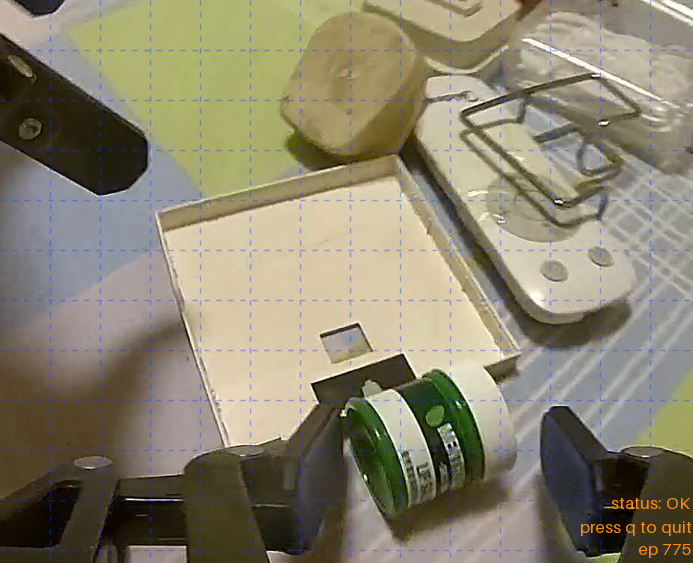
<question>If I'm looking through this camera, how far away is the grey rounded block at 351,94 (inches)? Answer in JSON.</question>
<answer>{"estimate_in": 8.7}</answer>
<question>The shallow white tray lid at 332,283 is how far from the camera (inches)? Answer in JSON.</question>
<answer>{"estimate_in": 8.1}</answer>
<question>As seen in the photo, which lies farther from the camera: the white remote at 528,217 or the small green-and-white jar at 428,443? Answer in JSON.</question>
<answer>{"estimate": "white remote"}</answer>
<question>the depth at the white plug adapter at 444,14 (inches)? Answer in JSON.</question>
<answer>{"estimate_in": 10.3}</answer>
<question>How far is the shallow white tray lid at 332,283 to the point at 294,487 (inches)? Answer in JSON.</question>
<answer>{"estimate_in": 4.5}</answer>
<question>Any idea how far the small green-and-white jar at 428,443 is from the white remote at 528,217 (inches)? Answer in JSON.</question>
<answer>{"estimate_in": 3.5}</answer>
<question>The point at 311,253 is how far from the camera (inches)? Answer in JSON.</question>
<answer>{"estimate_in": 8.4}</answer>
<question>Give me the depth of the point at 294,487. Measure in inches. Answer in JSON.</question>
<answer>{"estimate_in": 3.8}</answer>
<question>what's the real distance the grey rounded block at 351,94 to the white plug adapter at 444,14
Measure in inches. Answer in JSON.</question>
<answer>{"estimate_in": 2.9}</answer>
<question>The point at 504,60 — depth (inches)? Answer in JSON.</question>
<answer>{"estimate_in": 10.6}</answer>
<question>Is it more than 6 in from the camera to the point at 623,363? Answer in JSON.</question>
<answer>{"estimate": true}</answer>
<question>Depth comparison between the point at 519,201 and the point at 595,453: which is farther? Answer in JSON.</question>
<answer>{"estimate": "point at 519,201"}</answer>
